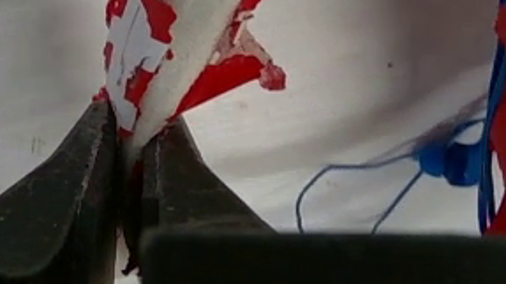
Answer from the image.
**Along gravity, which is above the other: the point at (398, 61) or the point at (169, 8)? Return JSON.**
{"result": "point at (169, 8)"}

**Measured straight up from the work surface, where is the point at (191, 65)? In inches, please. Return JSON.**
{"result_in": 3.2}

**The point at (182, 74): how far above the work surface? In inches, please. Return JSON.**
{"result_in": 3.2}

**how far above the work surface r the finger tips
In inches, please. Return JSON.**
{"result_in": 2.1}

